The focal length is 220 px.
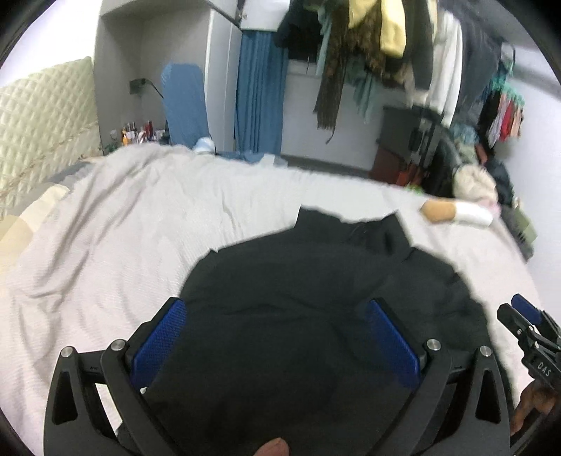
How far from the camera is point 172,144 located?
75.2 cm

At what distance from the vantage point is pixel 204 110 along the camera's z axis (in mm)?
933

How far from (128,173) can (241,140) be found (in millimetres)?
1495

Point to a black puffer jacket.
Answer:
[316, 281]

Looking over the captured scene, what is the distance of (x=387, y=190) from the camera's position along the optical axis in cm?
66.3

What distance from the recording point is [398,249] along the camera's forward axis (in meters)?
0.35

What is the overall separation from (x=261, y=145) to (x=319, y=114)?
34.88 inches

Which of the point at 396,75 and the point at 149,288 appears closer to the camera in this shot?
the point at 149,288

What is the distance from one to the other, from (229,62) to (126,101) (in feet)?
2.46

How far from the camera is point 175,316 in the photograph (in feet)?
0.33

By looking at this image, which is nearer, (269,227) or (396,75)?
(269,227)

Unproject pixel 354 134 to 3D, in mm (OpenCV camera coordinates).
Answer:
(773, -1011, 1876)

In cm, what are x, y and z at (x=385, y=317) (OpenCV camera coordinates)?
(5.3, 3.9, 9.0)

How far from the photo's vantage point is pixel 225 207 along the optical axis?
48.3 cm

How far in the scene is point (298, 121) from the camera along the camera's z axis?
1814mm

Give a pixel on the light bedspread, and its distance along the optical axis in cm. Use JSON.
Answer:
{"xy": [123, 228], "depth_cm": 38.6}

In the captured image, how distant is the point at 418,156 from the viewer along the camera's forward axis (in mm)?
1360

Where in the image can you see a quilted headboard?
(42, 116)

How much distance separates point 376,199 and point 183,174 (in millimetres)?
579

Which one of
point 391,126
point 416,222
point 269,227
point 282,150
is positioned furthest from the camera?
point 282,150
